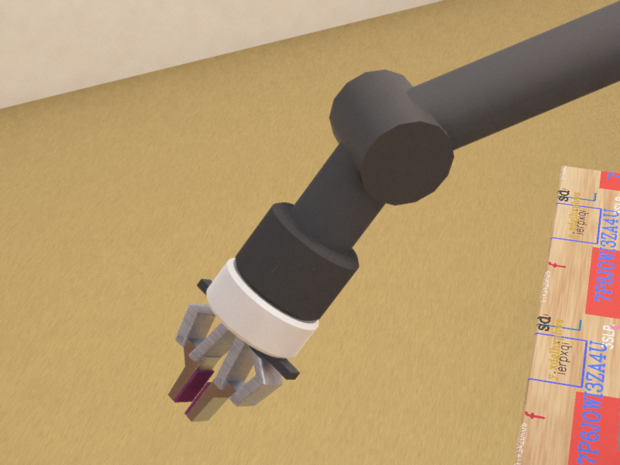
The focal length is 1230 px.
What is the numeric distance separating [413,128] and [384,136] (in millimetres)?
17

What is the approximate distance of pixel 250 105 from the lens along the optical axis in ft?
9.882

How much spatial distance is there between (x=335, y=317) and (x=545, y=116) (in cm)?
89.9

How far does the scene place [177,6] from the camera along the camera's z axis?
308.1 centimetres

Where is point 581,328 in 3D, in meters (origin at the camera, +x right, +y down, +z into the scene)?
(0.246, 0.087, 1.110)

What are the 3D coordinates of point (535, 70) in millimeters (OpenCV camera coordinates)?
(125, -90, 679)

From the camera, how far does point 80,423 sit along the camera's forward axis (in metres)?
2.149

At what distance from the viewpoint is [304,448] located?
2.098 meters

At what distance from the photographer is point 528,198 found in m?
2.683

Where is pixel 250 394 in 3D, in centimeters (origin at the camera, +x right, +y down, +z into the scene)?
(-3.5, 9.5, 71.7)

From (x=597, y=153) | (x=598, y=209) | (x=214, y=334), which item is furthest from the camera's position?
(x=597, y=153)

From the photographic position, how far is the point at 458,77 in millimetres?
686

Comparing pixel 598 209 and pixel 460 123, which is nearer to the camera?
pixel 460 123

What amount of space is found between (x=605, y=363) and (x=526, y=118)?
0.440m

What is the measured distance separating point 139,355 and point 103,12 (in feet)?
3.474

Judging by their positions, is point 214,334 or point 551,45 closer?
point 551,45

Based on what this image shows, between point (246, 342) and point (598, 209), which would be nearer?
point (246, 342)

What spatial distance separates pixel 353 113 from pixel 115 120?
7.652ft

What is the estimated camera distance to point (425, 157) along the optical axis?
26.70 inches

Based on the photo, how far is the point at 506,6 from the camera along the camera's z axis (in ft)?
11.246

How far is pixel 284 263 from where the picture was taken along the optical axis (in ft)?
2.271

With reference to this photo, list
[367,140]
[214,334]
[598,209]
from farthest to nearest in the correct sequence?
[598,209], [214,334], [367,140]

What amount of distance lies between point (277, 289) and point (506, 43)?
8.754 feet
